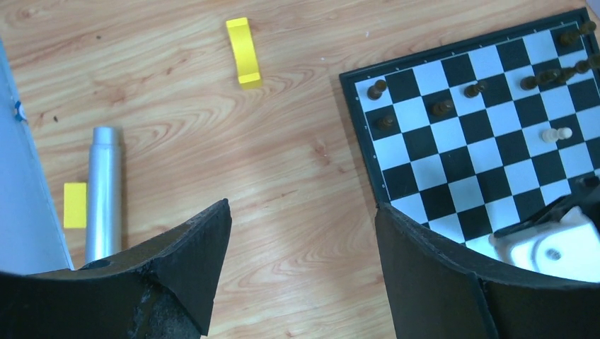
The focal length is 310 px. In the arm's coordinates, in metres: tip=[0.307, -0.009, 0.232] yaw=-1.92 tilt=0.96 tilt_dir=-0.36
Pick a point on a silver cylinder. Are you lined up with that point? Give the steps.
Silver cylinder: at (102, 227)
Where the gripper would land if lowered vertically: (301, 199)
Offset right in the image ≈ -0.215 m
Offset up in the image ≈ -0.032 m
Image right, in the arm's axes = (cos(yaw), sin(yaw)) = (cos(-1.92), sin(-1.92)) = (-0.342, -0.940)
Image up, in the arm's axes = (-sin(yaw), cos(yaw)) = (0.940, -0.342)
Move = offset right × image right + offset up × image up = -0.215 × (-0.342, -0.940) + (-0.032) × (0.940, -0.342) = (0.043, 0.213) m
Target = tip + move = (0.307, -0.009) + (0.043, 0.213) = (0.350, 0.204) m
Distance to move = √(0.043² + 0.213²) = 0.217 m
Lined up (within 0.02 m)? 0.217 ≥ 0.02, so no
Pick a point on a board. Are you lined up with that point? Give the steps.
Board: at (465, 169)
Where the gripper would land if lowered vertically: (301, 199)
Offset right in the image ≈ 0.193 m
Offset up in the image ≈ 0.036 m
Image right, in the arm's axes = (cos(yaw), sin(yaw)) = (cos(-1.92), sin(-1.92)) = (-0.342, -0.940)
Image up, in the arm's axes = (-sin(yaw), cos(yaw)) = (0.940, -0.342)
Move = offset right × image right + offset up × image up = 0.193 × (-0.342, -0.940) + 0.036 × (0.940, -0.342) = (-0.032, -0.194) m
Target = tip + move = (0.307, -0.009) + (-0.032, -0.194) = (0.275, -0.203) m
Distance to move = √((-0.032)² + (-0.194)²) = 0.197 m
Lined up (within 0.02 m)? 0.197 ≥ 0.02, so no
